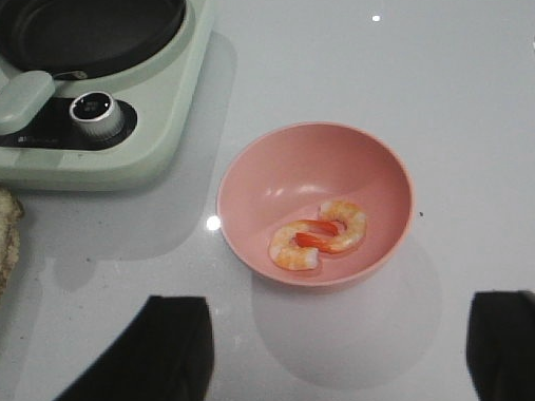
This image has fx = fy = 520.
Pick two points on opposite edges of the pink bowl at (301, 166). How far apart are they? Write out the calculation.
Real span ≈ 13.3 cm
Opposite edges: (217, 205), (413, 205)
Span in the image = 413 - 217 = 196 px
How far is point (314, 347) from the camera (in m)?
0.359
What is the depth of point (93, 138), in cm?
38.2
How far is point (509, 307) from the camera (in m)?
0.102
